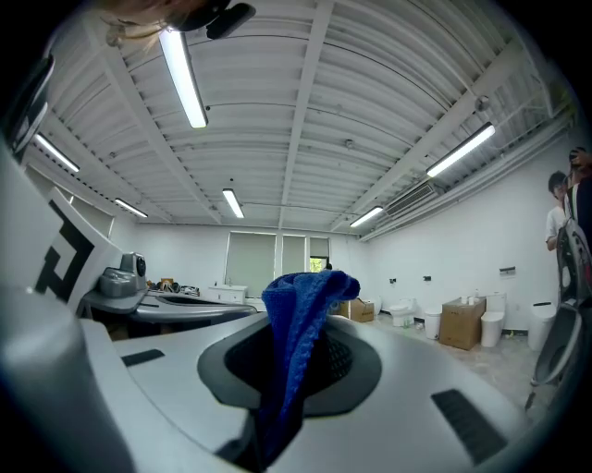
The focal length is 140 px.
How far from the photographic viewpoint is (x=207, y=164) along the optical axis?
2018 millimetres

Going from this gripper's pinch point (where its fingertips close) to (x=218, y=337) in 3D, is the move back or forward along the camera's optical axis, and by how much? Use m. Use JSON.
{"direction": "back", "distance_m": 0.044}

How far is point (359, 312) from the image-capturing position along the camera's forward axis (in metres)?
3.203

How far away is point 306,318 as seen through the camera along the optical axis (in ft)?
0.223

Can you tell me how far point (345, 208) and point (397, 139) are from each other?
213.6 cm

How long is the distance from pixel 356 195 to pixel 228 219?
12.191 feet

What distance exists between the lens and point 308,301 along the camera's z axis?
7.1 cm

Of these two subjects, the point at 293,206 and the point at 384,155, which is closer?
the point at 384,155

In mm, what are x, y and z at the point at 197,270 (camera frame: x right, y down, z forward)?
(-2923, 779, 3823)

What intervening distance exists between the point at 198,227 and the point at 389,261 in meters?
6.118

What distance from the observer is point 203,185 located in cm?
253.1

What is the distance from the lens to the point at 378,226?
391.4 centimetres

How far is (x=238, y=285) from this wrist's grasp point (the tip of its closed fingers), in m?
4.425

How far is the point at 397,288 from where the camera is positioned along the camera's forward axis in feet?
11.048

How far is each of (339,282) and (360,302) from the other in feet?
12.810

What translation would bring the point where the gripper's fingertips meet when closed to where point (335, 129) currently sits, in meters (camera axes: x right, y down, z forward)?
(0.554, -1.533, 1.362)

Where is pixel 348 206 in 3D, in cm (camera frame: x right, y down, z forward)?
(141.1, -97.5, 336.6)

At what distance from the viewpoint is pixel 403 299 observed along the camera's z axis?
2.824 m

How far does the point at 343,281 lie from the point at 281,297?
38mm

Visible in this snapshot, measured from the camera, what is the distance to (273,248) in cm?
452.9

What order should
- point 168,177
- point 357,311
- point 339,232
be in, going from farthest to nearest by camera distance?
point 339,232
point 357,311
point 168,177

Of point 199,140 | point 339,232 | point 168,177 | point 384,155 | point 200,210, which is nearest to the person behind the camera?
point 199,140

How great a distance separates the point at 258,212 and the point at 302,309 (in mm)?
4051

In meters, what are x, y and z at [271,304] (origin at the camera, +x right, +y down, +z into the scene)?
(-0.013, 0.036, 0.080)

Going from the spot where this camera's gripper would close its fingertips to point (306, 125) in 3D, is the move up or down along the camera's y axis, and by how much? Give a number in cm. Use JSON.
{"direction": "up", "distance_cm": 155.5}

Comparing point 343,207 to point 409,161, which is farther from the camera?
point 343,207

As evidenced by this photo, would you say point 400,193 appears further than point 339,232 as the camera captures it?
No
